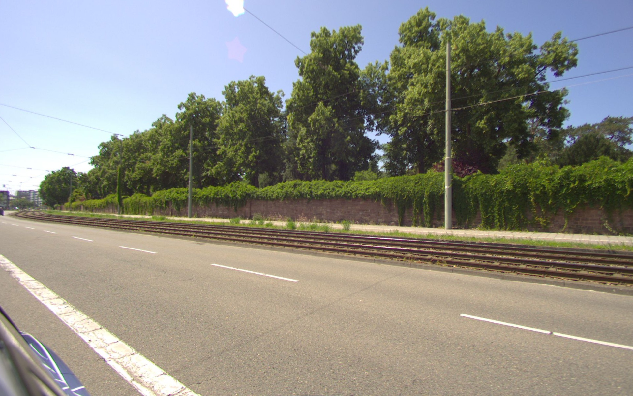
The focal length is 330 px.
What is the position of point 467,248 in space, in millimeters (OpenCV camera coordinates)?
(5960, 1920, 12610)

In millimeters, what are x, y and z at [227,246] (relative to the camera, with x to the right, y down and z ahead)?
(-3254, 1881, 12785)

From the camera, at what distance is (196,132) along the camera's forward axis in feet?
137

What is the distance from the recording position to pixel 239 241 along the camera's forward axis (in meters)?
14.4

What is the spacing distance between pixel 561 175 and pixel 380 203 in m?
9.83

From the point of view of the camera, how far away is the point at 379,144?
27154mm

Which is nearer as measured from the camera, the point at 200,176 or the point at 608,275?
the point at 608,275

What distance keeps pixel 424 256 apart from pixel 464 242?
3813 millimetres

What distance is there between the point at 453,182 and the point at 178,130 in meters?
34.9

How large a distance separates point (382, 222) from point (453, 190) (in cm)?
501

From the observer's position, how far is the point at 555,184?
51.6 feet

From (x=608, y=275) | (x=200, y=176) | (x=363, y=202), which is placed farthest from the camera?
(x=200, y=176)

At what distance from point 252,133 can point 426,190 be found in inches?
810

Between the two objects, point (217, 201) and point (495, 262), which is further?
point (217, 201)

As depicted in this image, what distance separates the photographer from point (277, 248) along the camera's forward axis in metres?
11.0

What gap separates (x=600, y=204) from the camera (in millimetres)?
14957

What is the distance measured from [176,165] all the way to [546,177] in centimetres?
3736

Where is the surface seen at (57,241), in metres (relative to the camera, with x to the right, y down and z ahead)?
(-11.07, 1.90, 14.31)

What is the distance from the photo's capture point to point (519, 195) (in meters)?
16.7

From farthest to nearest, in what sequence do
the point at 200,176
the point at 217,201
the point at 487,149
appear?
the point at 200,176 > the point at 217,201 > the point at 487,149

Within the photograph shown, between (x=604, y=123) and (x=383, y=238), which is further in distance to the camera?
(x=604, y=123)

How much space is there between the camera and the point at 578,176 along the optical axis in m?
15.2

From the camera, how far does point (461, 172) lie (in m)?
19.5
